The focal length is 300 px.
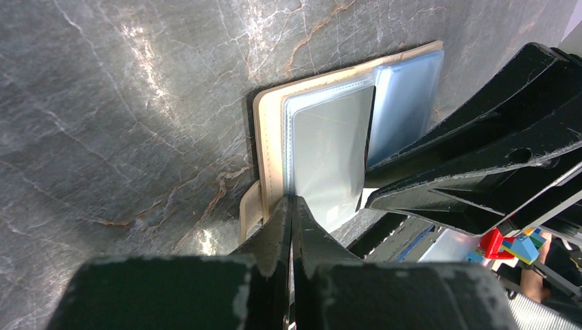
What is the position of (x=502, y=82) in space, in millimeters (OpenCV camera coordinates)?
(116, -47, 165)

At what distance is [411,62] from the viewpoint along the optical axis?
17.6 cm

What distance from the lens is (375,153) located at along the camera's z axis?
18.6cm

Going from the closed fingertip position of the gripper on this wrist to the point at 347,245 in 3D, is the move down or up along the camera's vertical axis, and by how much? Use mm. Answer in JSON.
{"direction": "down", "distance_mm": 44}

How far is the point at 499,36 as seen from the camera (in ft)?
0.937

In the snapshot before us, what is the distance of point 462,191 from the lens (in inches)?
6.93

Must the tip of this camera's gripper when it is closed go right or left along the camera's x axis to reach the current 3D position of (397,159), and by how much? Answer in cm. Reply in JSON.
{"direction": "right", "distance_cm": 6.3}

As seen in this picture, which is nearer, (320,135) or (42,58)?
(42,58)

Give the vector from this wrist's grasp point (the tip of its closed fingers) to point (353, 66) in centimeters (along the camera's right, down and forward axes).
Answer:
(3.1, -6.9, 0.1)

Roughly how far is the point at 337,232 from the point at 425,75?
0.120 meters

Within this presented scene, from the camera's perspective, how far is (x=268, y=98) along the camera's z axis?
11.6 cm

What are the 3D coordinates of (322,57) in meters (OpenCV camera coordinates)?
(0.012, -0.049, 0.134)

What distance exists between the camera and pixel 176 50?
3.55 inches

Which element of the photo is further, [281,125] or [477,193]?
[477,193]

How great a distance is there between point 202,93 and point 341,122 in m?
0.074

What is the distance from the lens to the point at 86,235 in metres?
0.093

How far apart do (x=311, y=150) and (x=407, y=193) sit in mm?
68

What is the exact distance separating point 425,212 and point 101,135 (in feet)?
0.578

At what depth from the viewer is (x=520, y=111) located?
162 millimetres

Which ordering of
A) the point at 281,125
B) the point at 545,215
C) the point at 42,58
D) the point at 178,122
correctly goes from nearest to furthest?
1. the point at 42,58
2. the point at 178,122
3. the point at 281,125
4. the point at 545,215

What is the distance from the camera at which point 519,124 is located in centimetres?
16.3

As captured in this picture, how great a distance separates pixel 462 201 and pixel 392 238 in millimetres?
119

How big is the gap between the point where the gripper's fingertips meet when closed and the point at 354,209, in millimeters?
61

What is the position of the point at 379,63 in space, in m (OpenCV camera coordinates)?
(0.045, -0.055, 0.160)

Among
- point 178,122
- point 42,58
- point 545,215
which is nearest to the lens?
point 42,58

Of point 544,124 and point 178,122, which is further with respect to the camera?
point 544,124
